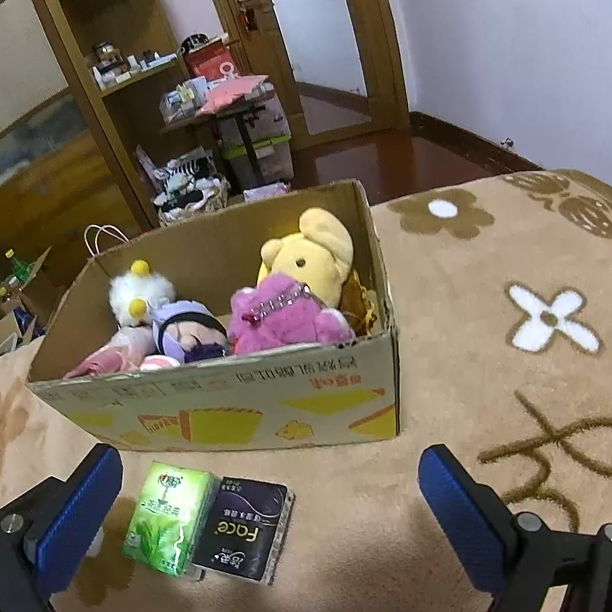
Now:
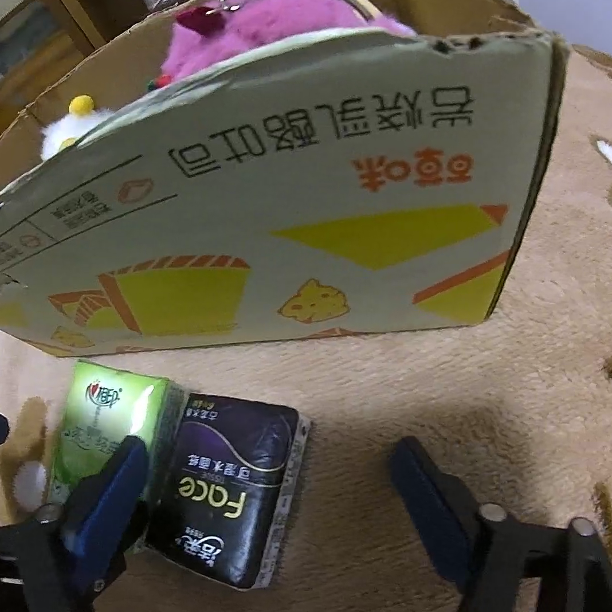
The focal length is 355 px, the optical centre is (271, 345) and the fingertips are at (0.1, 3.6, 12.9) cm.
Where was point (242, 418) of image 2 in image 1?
[256, 490]
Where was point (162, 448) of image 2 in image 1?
[208, 507]
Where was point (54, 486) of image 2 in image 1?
[130, 537]
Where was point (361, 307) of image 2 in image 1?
[320, 432]
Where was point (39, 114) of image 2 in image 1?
[105, 265]
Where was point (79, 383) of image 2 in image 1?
[154, 474]
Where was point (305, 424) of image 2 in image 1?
[290, 495]
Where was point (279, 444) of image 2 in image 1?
[277, 503]
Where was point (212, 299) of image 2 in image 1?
[240, 426]
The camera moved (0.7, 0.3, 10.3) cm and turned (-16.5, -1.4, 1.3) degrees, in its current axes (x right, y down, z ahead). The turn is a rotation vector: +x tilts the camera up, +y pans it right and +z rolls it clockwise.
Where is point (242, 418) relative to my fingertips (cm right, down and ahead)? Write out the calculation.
Match in image 1: (256, 490)
Lens distortion: too large to triangulate
Estimated depth ≈ 11.6 cm
Right of the camera = (x - centre x) × depth / focal length = (242 - 271) × 11.6 / 355 = -0.9 cm
Down from the camera = (y - centre y) × depth / focal length = (418 - 345) × 11.6 / 355 = 2.4 cm
Offset = (right, down, depth) - fingertips = (-0.9, 2.4, 11.6) - (0.1, 3.6, 12.9) = (-1.0, -1.2, -1.3) cm
Would closing now pinch that exact spot? maybe
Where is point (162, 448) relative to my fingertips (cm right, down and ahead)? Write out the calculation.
Match in image 1: (208, 507)
Lens distortion: significant, but it mostly cancels in the depth
Corrected for the turn = (208, 507) rotated by (16.5, 1.4, -1.3) degrees = (224, 396)
Shift in x = 224 - 162 = 62 px
Pixels from centre = 224 - 271 = -47 px
Depth = (focal length × move right - pixels from centre × move ahead) / shift = (355 × 0.7 - (-47) × 10.3) / 62 = (248.5 - (-484.1)) / 62 = 732.6 / 62 = 11.8 cm
Right of the camera ≈ -3.9 cm
Down from the camera ≈ 3.7 cm
Offset = (right, down, depth) - fingertips = (-3.9, 3.7, 11.8) - (0.1, 3.6, 12.9) = (-4.0, 0.1, -1.1) cm
Would closing now pinch that exact spot? maybe
